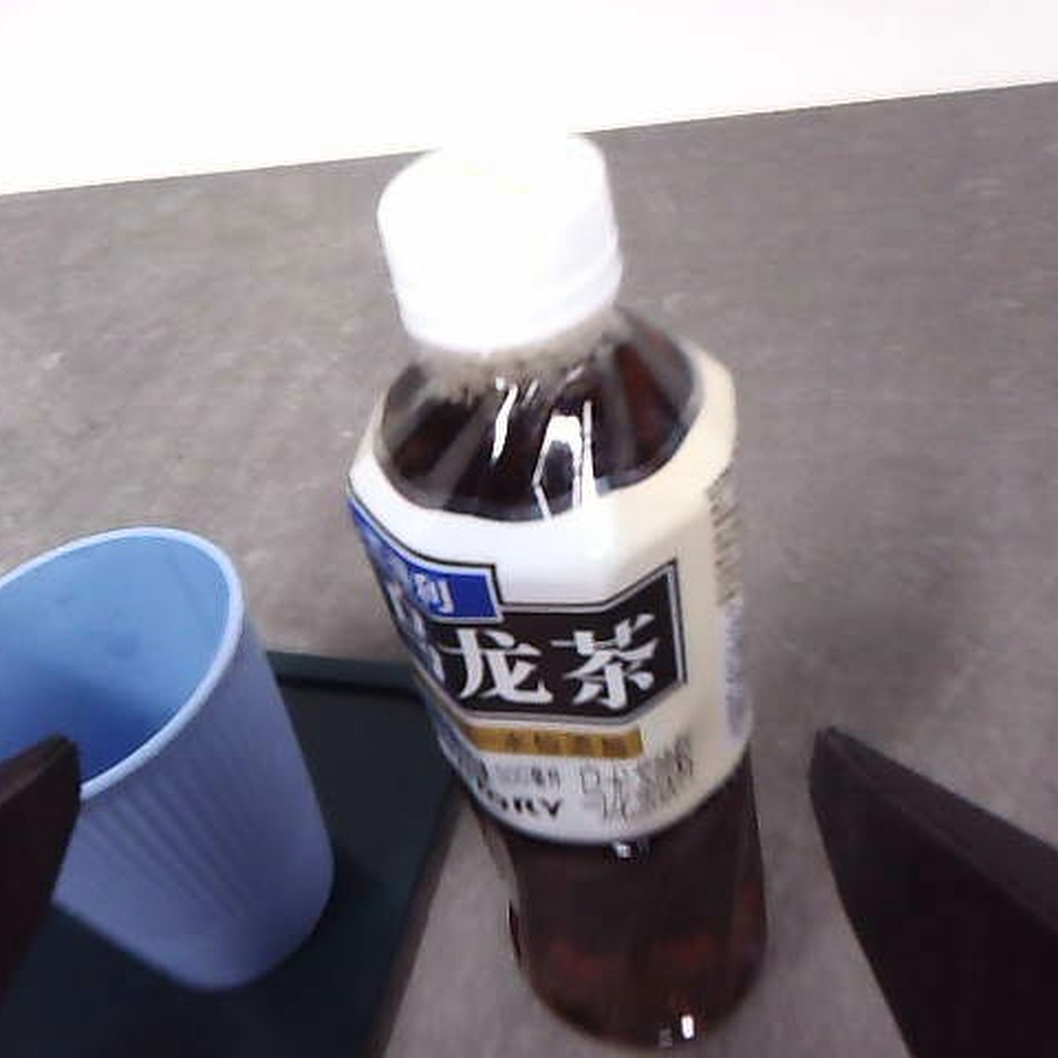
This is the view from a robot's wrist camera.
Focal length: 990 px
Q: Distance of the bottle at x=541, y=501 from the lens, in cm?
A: About 13.3 centimeters
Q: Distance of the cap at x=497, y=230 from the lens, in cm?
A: About 11.7 centimeters
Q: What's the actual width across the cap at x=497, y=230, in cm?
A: About 2.9 centimeters
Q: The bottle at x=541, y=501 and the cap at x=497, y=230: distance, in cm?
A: About 3.6 centimeters
